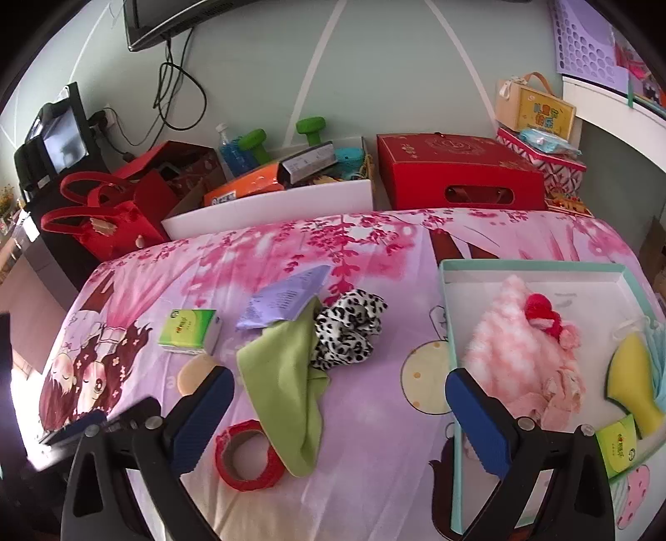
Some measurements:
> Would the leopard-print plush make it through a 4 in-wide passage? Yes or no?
yes
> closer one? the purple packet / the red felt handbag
purple packet
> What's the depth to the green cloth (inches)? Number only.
6.9
